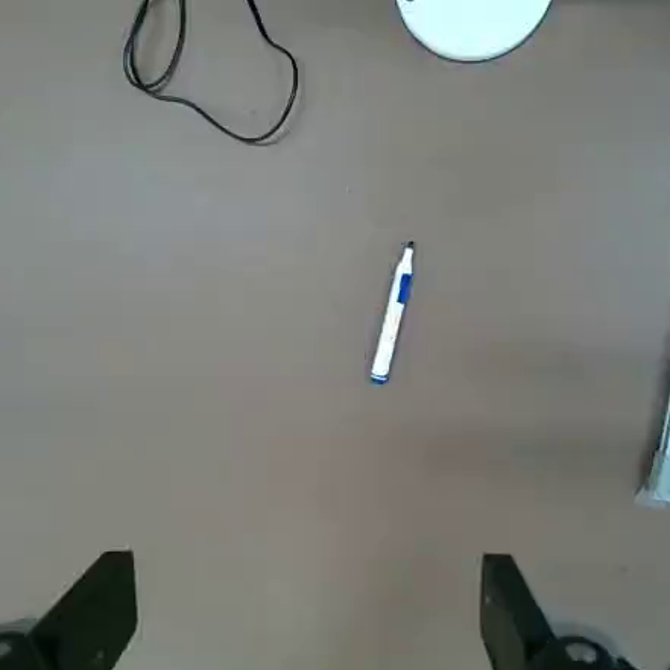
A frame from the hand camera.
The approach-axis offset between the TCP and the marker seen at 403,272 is 41.3cm.
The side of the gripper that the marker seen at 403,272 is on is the right.
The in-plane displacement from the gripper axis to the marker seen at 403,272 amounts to 5.8cm right and 9.2cm up.
